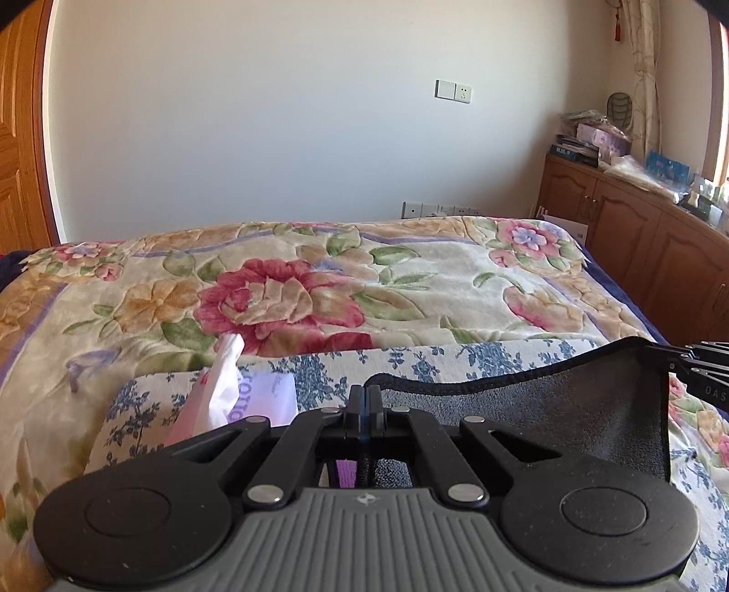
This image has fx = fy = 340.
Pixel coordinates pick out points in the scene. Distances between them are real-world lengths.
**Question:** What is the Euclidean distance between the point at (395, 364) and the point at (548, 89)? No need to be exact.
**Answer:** About 167 centimeters.

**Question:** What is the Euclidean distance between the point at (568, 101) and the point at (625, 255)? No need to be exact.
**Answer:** About 88 centimeters.

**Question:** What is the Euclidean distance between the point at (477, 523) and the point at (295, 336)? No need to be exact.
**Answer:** About 39 centimeters.

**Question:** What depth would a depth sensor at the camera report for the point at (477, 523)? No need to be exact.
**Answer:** About 5 centimeters.

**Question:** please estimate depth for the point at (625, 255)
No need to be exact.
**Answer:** About 104 centimeters.

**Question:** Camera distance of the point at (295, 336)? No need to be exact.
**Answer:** About 43 centimeters.

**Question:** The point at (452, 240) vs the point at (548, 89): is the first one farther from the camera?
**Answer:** No.

